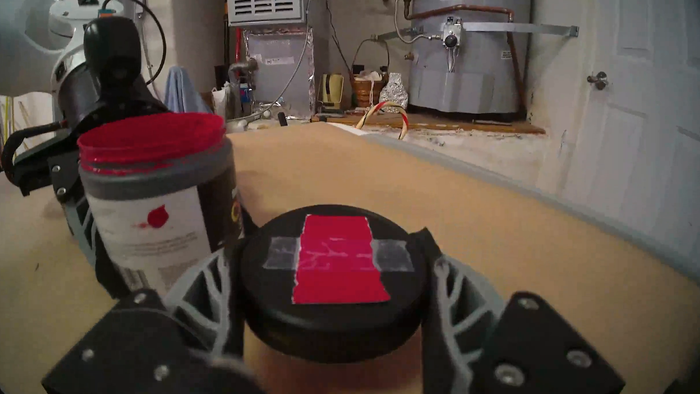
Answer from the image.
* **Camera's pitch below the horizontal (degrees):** 29°
